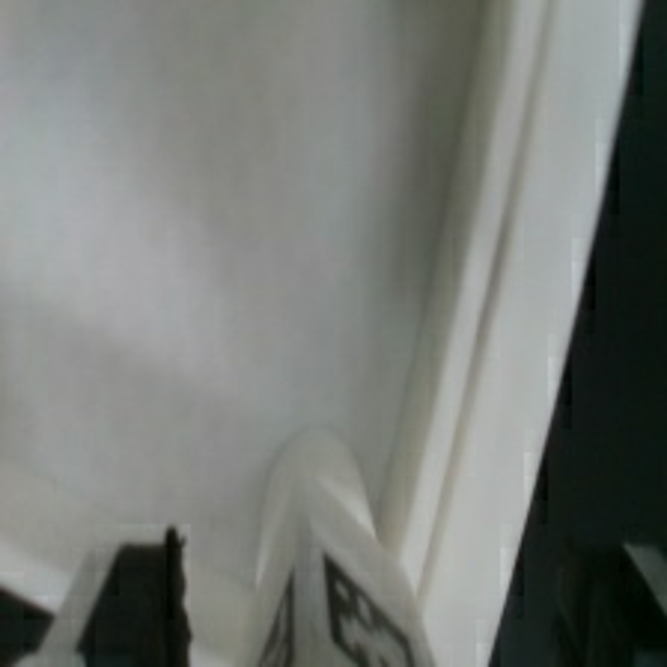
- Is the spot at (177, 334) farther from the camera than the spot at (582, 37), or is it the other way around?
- The spot at (177, 334).
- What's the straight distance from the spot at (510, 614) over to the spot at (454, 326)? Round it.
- Around 7 centimetres.
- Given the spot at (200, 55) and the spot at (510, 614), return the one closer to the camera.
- The spot at (200, 55).
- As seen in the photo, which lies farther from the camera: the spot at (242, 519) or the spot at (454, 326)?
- The spot at (242, 519).
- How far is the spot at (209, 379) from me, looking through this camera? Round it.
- Around 14 centimetres.
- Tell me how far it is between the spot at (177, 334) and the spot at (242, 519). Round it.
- Around 4 centimetres.
